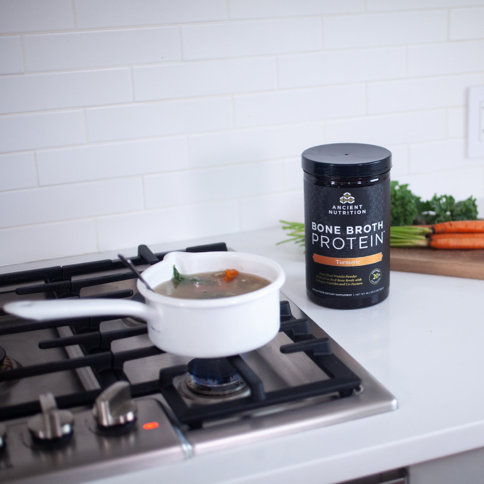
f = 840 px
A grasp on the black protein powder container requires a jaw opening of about ten centimetres.
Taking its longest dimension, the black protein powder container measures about nineteen centimetres.
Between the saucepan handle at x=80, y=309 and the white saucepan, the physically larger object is the white saucepan.
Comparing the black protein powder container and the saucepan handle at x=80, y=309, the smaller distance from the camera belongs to the saucepan handle.
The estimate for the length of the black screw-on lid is ten centimetres.
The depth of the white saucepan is eighty-two centimetres.
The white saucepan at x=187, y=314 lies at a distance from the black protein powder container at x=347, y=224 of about twenty-five centimetres.
